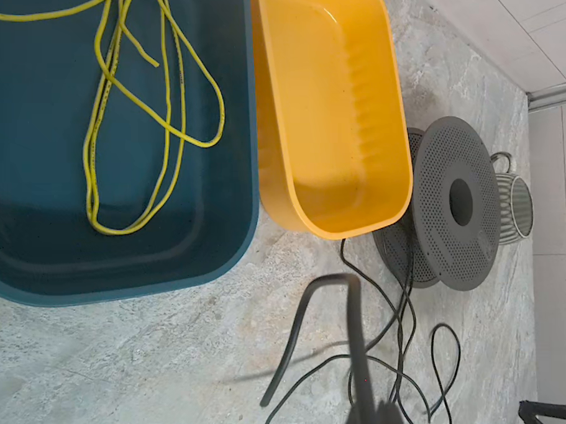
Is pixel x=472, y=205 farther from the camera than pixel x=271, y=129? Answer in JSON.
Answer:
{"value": true}
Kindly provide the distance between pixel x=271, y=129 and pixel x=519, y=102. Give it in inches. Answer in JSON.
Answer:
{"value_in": 25.3}
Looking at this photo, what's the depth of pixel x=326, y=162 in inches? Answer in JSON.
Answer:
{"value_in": 17.2}
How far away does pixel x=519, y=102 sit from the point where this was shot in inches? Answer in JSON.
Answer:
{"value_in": 29.3}
